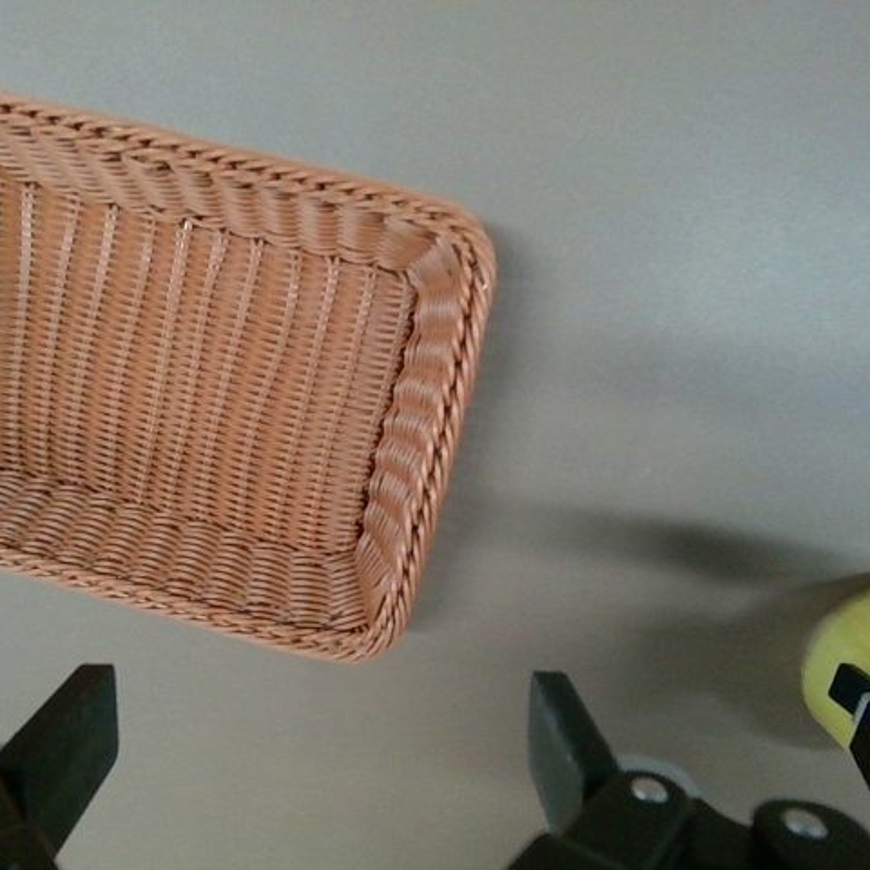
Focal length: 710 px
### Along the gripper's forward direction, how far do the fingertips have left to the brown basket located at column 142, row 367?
259 mm

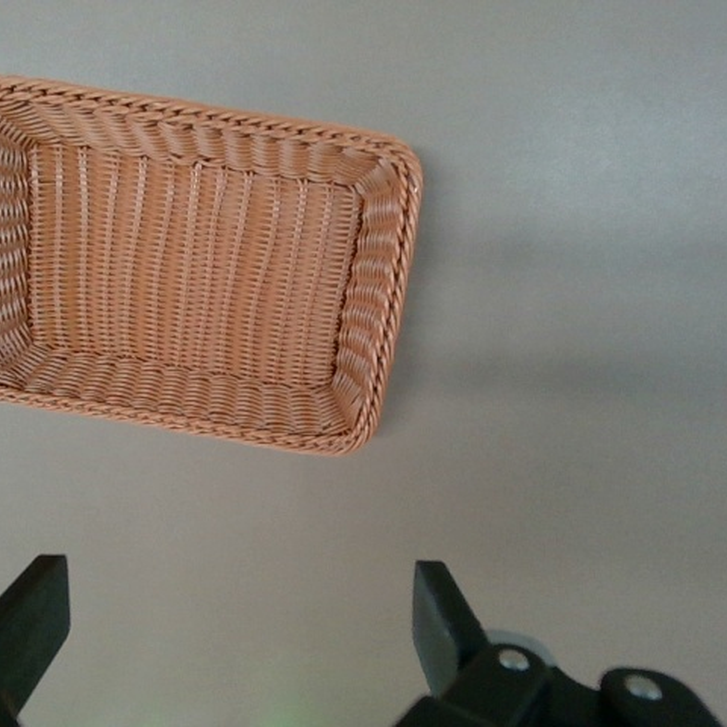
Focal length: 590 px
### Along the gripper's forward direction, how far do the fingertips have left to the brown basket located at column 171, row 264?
342 mm

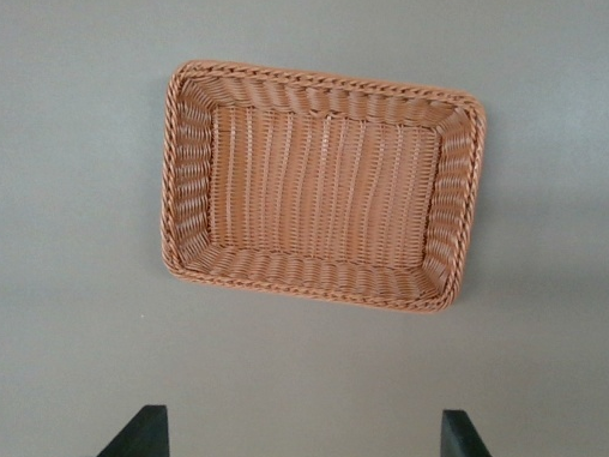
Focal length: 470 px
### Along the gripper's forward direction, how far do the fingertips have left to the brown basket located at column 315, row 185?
413 mm

